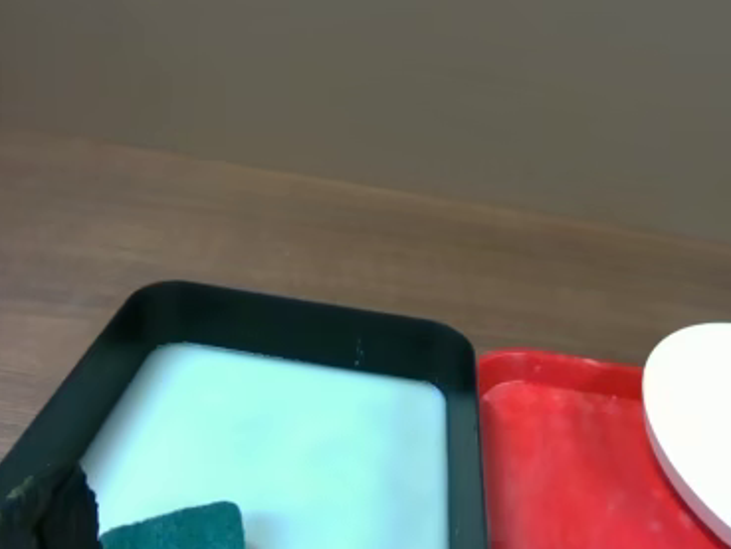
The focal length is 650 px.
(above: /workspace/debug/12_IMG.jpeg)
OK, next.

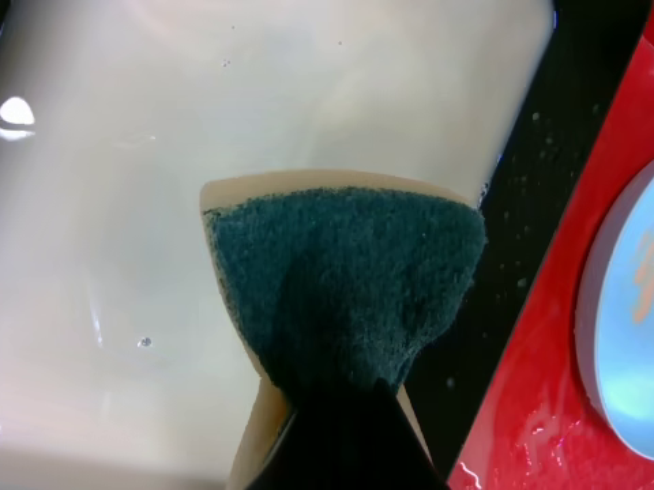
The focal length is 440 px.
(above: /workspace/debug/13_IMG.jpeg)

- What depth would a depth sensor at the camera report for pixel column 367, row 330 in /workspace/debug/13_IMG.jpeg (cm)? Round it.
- I'd say 8 centimetres.
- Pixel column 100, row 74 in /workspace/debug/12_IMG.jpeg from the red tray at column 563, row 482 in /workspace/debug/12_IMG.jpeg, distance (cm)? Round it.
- My estimate is 52 centimetres.
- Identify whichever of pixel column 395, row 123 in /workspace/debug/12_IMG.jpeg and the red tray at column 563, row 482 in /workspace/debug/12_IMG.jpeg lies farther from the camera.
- Pixel column 395, row 123 in /workspace/debug/12_IMG.jpeg is further away.
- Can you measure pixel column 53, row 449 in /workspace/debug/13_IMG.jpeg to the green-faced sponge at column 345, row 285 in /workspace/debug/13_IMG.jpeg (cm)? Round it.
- Roughly 13 centimetres in a straight line.
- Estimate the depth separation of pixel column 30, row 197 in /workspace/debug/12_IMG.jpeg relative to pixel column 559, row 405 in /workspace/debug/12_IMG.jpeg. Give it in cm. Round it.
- 14 centimetres, approximately.
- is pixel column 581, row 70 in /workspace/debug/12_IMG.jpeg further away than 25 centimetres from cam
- Yes
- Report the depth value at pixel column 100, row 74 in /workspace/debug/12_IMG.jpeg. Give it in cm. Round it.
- Around 59 centimetres.
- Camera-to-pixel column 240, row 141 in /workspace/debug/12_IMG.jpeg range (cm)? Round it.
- I'd say 61 centimetres.
